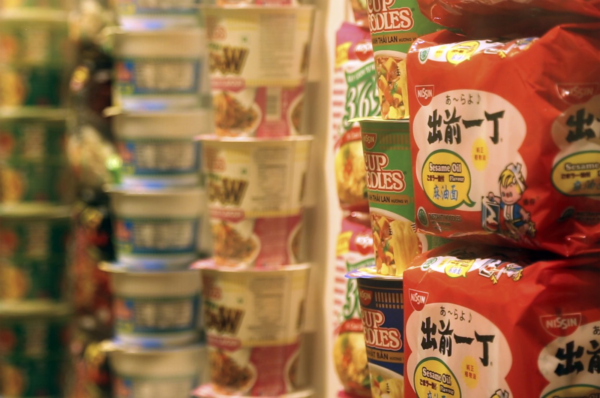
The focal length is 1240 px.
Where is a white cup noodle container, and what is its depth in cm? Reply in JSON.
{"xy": [255, 175], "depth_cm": 103.7}
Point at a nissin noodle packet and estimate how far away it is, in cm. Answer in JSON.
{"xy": [349, 108], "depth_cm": 92.6}
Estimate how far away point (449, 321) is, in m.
0.721
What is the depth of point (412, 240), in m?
0.808
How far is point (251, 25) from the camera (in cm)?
101.6
